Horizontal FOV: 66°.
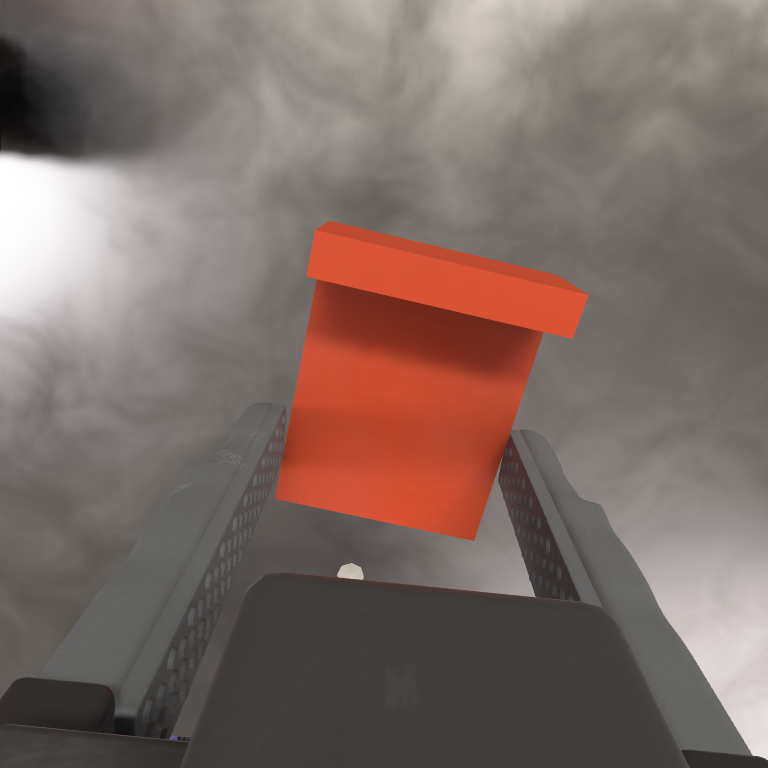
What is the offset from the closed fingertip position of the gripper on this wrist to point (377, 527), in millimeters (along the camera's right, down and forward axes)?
(-7, 69, 181)

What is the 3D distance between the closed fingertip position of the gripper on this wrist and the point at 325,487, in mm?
24

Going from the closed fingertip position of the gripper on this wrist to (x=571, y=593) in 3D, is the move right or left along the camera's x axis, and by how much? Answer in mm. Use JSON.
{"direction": "right", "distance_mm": 30}

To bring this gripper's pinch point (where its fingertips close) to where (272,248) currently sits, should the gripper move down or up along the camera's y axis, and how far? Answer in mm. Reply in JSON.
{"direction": "up", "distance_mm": 85}

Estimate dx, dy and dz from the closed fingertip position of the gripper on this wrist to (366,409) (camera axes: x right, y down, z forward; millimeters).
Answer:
(-8, -10, -8)

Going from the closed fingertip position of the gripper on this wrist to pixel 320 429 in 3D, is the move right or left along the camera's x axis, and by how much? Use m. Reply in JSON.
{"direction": "left", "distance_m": 0.021}

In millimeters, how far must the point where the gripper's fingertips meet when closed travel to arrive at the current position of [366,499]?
18

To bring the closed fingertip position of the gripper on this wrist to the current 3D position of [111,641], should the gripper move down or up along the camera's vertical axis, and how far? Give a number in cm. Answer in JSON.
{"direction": "down", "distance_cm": 1.8}

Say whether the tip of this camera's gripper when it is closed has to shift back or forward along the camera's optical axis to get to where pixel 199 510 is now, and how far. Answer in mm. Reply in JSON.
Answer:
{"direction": "back", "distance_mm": 58}

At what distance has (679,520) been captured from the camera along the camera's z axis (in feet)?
1.126

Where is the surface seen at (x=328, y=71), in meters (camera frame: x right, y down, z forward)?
(-0.025, -0.143, 0.267)

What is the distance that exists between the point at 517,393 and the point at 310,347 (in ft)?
0.186

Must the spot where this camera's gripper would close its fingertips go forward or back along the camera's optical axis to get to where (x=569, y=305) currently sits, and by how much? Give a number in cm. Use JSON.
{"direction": "back", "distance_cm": 4.1}

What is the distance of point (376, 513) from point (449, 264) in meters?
0.080

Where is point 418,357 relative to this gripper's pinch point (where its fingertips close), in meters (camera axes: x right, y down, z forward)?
(0.006, -0.024, -0.013)

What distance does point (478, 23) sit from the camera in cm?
26.0

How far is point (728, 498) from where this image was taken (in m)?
0.338

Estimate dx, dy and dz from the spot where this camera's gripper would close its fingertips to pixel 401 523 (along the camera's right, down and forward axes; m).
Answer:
(0.002, 0.024, 0.004)

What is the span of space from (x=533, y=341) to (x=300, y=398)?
0.064 meters

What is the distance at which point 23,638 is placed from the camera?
15.11 inches
